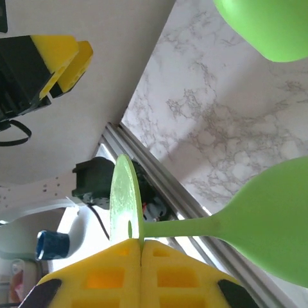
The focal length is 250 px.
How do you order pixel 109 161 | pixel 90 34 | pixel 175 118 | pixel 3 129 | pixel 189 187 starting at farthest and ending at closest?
pixel 90 34
pixel 175 118
pixel 109 161
pixel 189 187
pixel 3 129

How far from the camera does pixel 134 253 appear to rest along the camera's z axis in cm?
7.8

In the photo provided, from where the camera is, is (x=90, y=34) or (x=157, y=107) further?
(x=90, y=34)

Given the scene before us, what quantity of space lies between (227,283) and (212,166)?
36.0 centimetres

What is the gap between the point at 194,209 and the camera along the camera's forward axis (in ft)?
1.42

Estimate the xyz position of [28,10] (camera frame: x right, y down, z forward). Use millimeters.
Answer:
(-284, -326, 553)

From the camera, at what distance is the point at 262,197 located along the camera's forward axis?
0.443 feet

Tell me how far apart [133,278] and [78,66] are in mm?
269

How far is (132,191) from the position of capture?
109 mm

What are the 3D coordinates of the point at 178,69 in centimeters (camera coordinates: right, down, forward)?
(5.3, -18.2, 55.1)

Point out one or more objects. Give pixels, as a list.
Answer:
- wine glass [293,218]

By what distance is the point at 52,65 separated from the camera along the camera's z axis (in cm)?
21.9

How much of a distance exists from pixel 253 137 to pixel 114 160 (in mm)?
410

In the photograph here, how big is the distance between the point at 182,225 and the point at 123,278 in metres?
0.07

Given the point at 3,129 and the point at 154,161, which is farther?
the point at 154,161

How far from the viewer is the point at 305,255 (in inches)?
4.85

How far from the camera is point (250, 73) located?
399mm

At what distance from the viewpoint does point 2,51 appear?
0.21 metres
